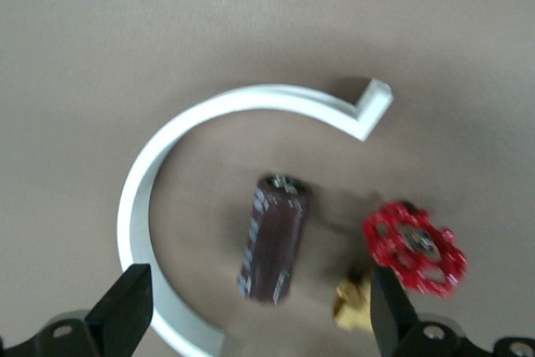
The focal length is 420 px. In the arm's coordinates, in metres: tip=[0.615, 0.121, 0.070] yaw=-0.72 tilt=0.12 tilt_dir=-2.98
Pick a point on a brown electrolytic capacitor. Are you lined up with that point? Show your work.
Brown electrolytic capacitor: pixel (282, 196)
Spot straight below the gripper: (273, 240)
Offset right in the picture ≈ 0.004 m
Offset up in the picture ≈ 0.022 m
Picture right, in the arm's axes = (cos(yaw), sin(yaw)) = (cos(-0.72), sin(-0.72)) = (0.752, -0.659)
Picture up, in the arm's axes = (-sin(yaw), cos(yaw)) = (0.659, 0.752)
Move = offset right · picture right + offset up · picture up = 0.004 · (0.752, -0.659) + 0.022 · (0.659, 0.752) = (0.018, 0.014) m
New position = tip + move = (0.615, 0.121) + (0.018, 0.014) = (0.633, 0.135) m
Length of the move = √(0.018² + 0.014²) = 0.023 m
Lined up (within 0.02 m)? 0.023 ≥ 0.02, so no
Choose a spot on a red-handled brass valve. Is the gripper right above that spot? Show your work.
Red-handled brass valve: pixel (405, 243)
Spot straight below the gripper: (273, 240)
Offset right in the picture ≈ 0.062 m
Offset up in the picture ≈ 0.007 m
Picture right, in the arm's axes = (cos(yaw), sin(yaw)) = (cos(-0.72), sin(-0.72)) = (0.752, -0.659)
Picture up, in the arm's axes = (-sin(yaw), cos(yaw)) = (0.659, 0.752)
Move = offset right · picture right + offset up · picture up = 0.062 · (0.752, -0.659) + 0.007 · (0.659, 0.752) = (0.051, -0.036) m
New position = tip + move = (0.615, 0.121) + (0.051, -0.036) = (0.666, 0.085) m
Length of the move = √(0.051² + (-0.036)²) = 0.062 m
Lined up (within 0.02 m)? 0.062 ≥ 0.02, so no
